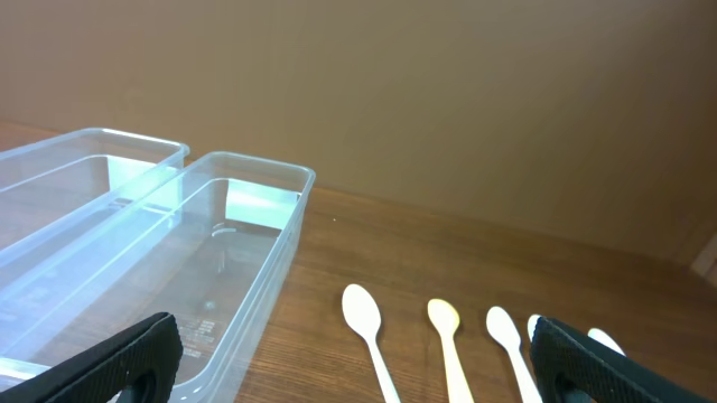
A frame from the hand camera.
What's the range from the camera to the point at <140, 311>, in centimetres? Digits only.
32
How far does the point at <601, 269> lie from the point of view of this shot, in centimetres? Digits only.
55
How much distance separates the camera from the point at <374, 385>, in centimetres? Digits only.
30
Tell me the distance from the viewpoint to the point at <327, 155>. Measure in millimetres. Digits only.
616
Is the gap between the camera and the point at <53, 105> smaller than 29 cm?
No
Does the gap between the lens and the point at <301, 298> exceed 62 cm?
No
